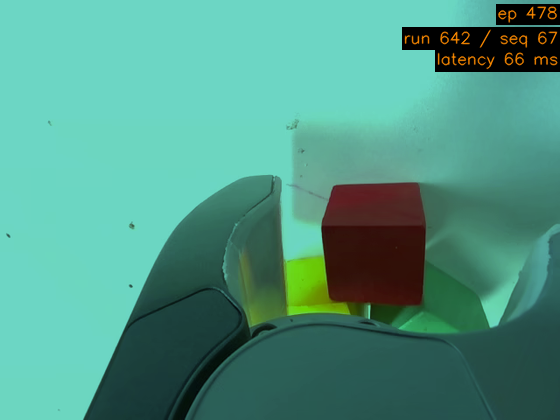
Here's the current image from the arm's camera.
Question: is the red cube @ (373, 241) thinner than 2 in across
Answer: Yes.

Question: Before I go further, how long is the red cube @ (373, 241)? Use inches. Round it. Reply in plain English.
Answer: The true length of the red cube @ (373, 241), not its pixel size, is 2 in.

